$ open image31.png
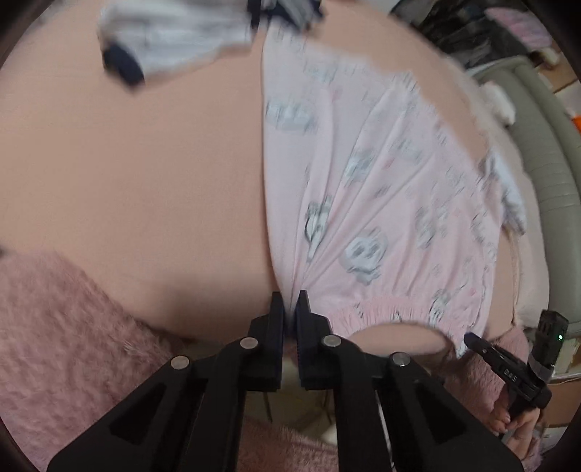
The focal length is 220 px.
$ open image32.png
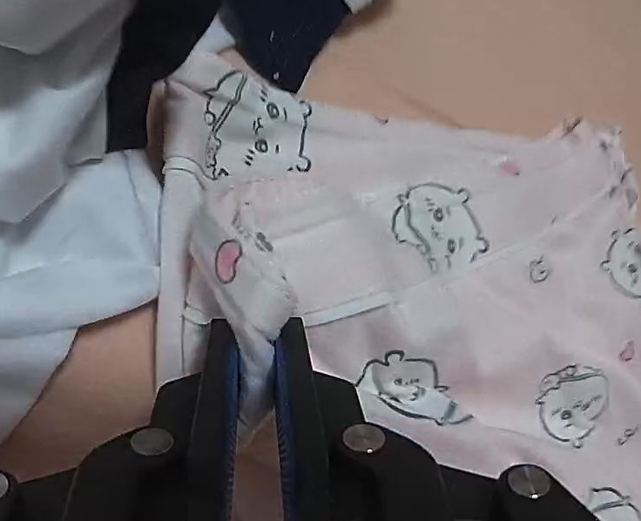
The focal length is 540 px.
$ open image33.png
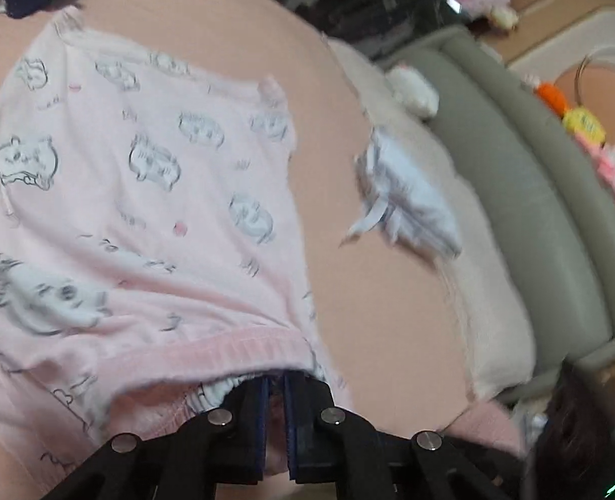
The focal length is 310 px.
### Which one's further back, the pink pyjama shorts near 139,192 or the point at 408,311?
Comparing how far the pink pyjama shorts near 139,192 and the point at 408,311 are from the camera, the farther is the point at 408,311.

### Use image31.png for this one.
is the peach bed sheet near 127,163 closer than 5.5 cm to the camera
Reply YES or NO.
NO

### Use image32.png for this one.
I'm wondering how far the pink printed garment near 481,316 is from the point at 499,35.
The point at 499,35 and the pink printed garment near 481,316 are 17.7 cm apart.

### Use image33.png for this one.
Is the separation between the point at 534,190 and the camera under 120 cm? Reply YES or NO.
YES

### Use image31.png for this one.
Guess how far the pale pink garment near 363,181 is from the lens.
In camera coordinates, the pale pink garment near 363,181 has a depth of 17.3 cm.

